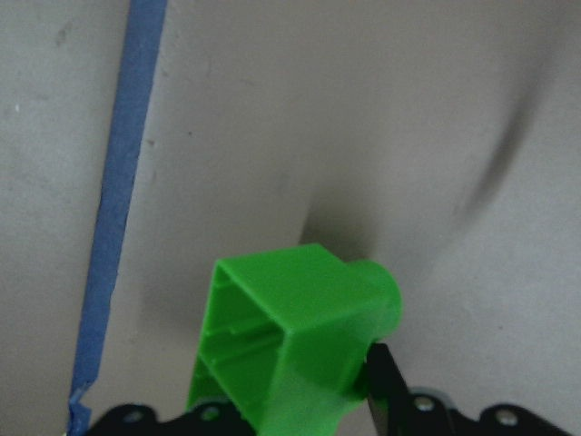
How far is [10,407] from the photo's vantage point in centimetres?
17.7

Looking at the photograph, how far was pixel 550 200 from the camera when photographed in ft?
0.45

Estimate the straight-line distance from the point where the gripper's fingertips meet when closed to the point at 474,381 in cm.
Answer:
6.0

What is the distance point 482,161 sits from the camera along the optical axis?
0.13m

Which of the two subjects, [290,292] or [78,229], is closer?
[290,292]

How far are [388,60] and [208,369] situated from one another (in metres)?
0.10

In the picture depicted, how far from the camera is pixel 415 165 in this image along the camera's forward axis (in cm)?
13.3

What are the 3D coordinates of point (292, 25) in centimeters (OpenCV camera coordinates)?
(-0.1, -5.4, 11.9)

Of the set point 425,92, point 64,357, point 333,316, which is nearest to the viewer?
point 333,316

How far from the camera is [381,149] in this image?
5.19 inches

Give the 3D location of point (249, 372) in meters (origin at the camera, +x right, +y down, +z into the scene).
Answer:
(-0.013, 0.044, 0.118)

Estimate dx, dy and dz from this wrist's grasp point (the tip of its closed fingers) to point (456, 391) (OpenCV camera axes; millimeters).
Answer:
(53, 10, 7)

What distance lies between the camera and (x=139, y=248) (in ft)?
0.48

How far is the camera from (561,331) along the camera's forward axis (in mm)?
155

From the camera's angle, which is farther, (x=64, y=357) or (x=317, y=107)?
(x=64, y=357)

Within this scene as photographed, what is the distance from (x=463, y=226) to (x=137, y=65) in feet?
0.38

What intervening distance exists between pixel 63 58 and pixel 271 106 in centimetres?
6.4

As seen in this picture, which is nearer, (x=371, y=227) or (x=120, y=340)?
(x=371, y=227)

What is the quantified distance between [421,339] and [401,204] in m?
0.06

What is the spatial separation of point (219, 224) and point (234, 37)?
0.06m

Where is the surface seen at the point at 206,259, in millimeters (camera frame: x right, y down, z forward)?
(-32, 16, 148)

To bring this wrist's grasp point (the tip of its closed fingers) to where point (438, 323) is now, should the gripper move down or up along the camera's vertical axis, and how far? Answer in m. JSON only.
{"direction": "up", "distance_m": 0.020}

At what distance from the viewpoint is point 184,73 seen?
125 millimetres

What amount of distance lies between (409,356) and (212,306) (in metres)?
0.09

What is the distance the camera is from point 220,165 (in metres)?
0.14

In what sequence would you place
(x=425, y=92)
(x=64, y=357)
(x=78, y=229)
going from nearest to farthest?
(x=425, y=92), (x=78, y=229), (x=64, y=357)

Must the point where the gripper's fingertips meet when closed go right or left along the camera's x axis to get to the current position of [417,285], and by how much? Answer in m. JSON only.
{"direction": "right", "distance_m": 0.032}
